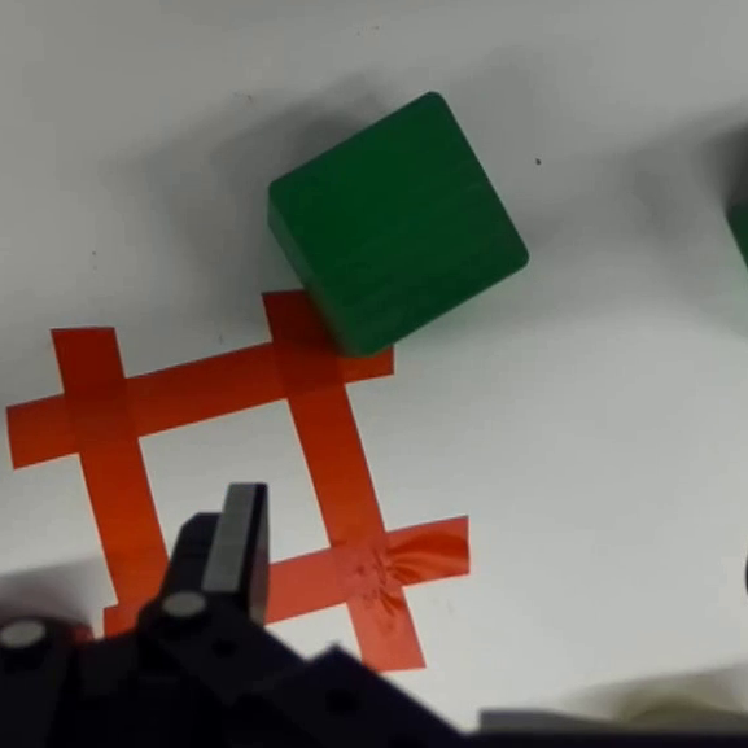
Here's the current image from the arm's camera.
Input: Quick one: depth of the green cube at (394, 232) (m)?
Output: 0.219 m
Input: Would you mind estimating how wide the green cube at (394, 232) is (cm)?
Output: 5.3 cm
